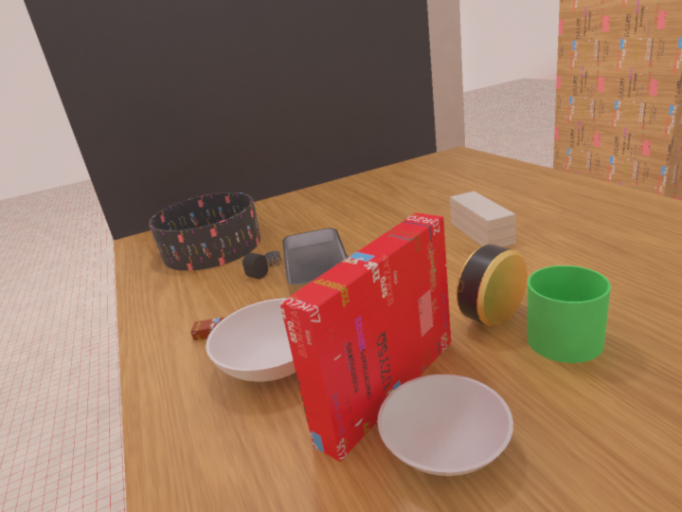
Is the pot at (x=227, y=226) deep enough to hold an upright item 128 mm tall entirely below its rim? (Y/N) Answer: N
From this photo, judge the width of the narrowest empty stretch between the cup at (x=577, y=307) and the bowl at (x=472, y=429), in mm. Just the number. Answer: 93
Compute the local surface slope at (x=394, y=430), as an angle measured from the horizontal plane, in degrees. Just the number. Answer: 47
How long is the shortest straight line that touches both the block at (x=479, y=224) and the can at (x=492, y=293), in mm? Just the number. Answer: 128
